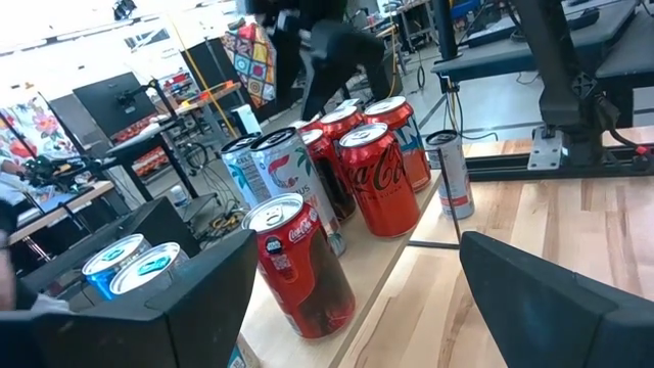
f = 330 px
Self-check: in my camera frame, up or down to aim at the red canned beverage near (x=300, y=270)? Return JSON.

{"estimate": "down"}

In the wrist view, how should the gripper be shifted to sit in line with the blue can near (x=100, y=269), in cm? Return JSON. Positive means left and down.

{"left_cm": 19.7, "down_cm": 9.8}

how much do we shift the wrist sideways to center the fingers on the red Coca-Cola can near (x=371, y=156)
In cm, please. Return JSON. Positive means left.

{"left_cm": -3.2}

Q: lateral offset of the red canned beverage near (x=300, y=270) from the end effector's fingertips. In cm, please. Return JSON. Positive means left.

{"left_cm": 3.3}

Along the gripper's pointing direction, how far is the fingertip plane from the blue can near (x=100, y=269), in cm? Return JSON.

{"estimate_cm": 13.0}

